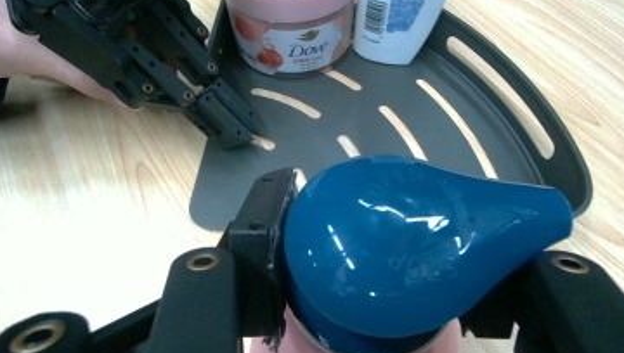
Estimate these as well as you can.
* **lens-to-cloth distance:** no cloth in view
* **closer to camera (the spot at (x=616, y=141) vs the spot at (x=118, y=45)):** the spot at (x=118, y=45)
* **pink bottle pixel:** (x=409, y=253)
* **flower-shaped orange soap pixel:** can't see any flower-shaped orange soap
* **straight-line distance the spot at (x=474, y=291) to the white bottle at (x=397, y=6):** 8.9 inches
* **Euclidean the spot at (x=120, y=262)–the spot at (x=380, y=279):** 7.8 inches
